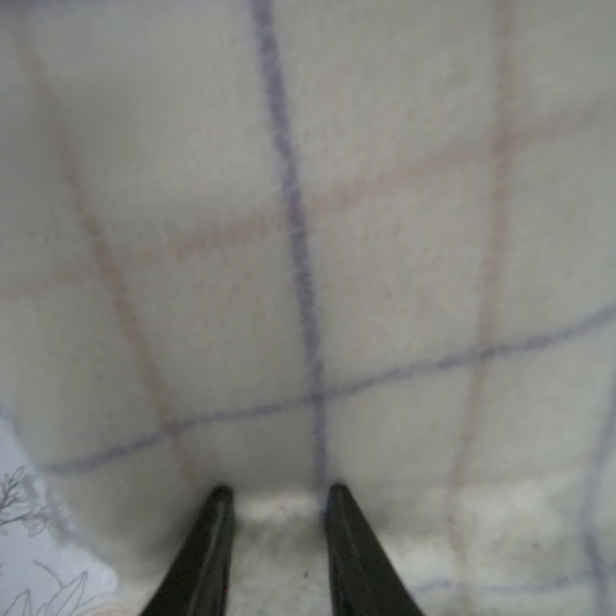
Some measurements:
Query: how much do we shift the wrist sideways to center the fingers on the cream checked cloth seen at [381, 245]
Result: right by 0.020m
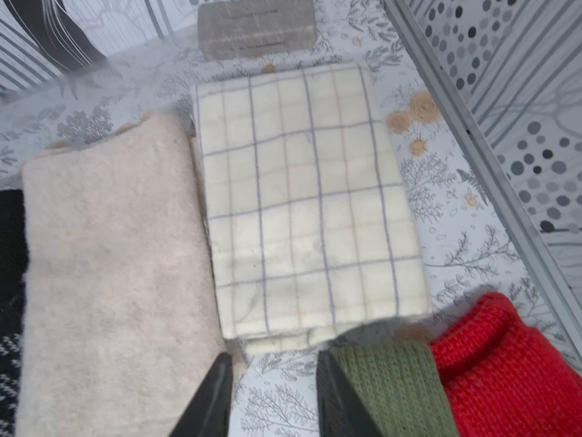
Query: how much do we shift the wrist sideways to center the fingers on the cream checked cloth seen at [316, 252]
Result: right by 0.040m
